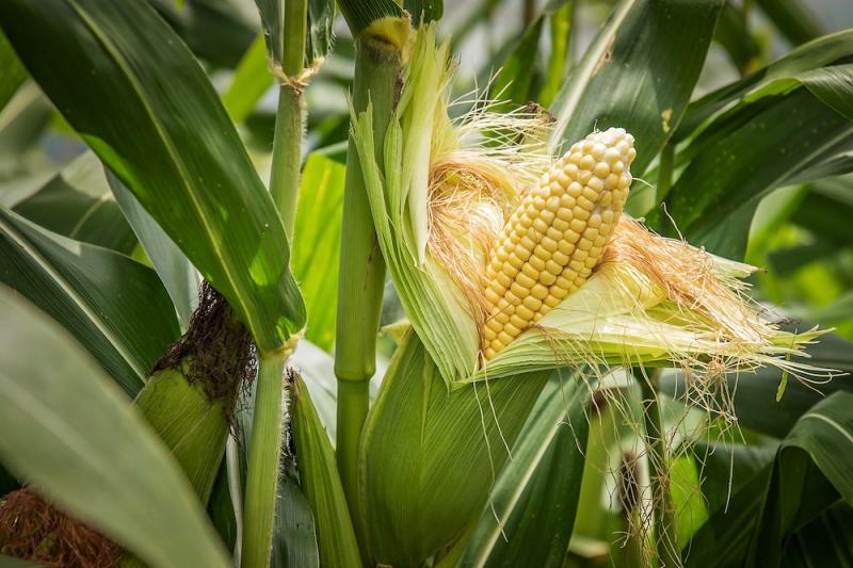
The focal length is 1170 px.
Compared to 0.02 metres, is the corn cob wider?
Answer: Yes.
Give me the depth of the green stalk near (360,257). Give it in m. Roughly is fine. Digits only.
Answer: 0.54
